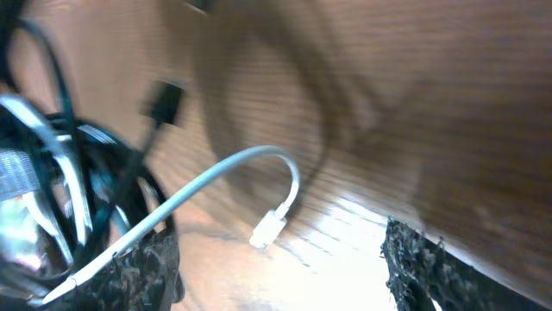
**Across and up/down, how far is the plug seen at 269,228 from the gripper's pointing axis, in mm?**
Left: 2 mm, then down: 32 mm.

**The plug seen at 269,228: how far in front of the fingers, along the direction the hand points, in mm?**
53 mm.

